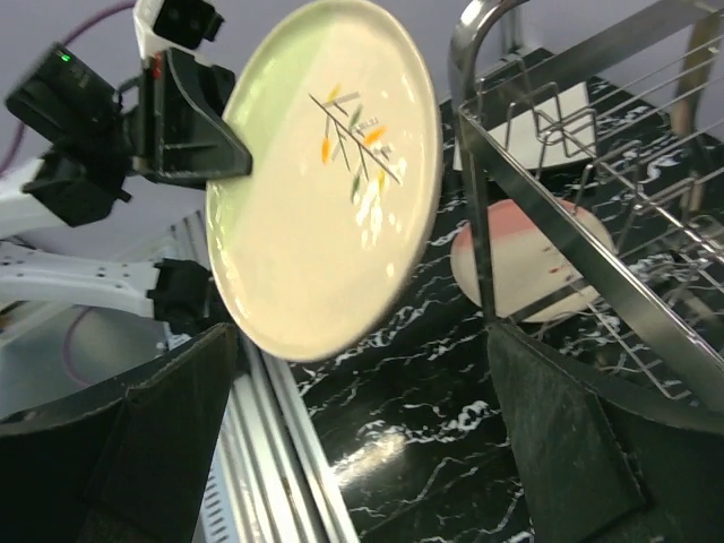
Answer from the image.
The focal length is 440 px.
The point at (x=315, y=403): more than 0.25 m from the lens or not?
yes
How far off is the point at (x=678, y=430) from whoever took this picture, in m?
about 0.060 m
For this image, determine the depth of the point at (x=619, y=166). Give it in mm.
about 660 mm
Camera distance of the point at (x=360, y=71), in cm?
about 23.8 cm
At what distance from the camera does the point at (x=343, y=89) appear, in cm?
about 24.7 cm
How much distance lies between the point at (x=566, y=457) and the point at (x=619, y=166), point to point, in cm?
about 69.1 cm
